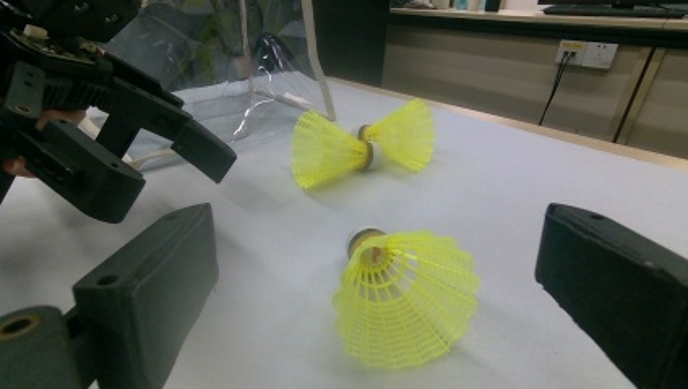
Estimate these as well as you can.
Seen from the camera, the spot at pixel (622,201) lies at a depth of 11.0 inches.
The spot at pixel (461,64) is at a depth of 63.1 inches.
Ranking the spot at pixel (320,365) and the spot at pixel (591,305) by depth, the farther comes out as the spot at pixel (320,365).
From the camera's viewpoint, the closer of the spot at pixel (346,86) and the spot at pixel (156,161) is the spot at pixel (156,161).
